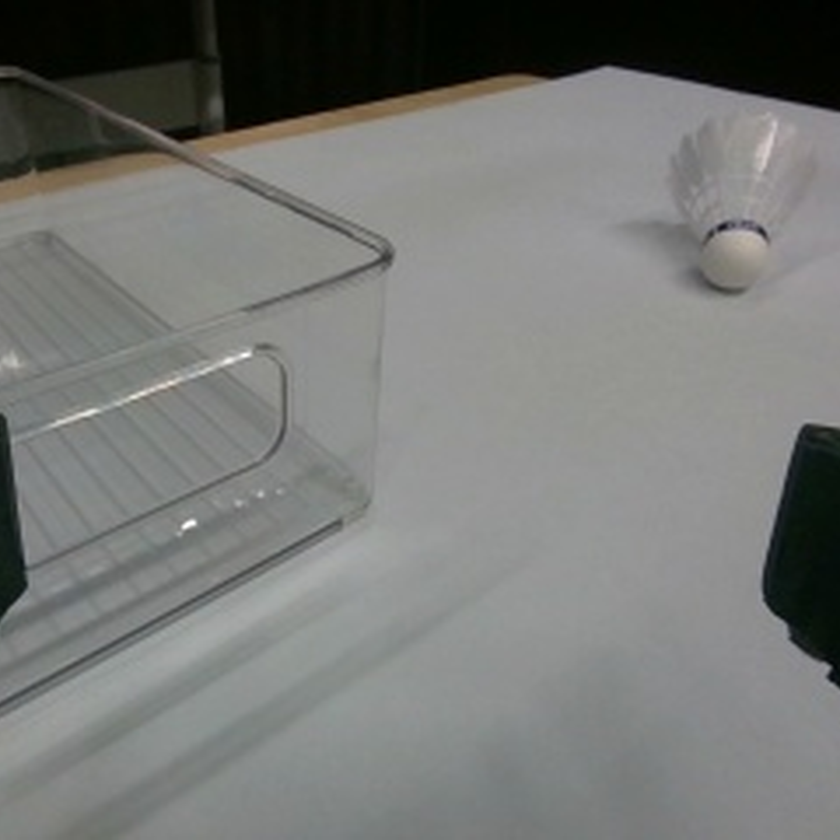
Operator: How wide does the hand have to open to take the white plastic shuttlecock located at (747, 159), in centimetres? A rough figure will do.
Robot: approximately 6 cm
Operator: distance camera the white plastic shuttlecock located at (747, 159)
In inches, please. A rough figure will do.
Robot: approximately 13 in
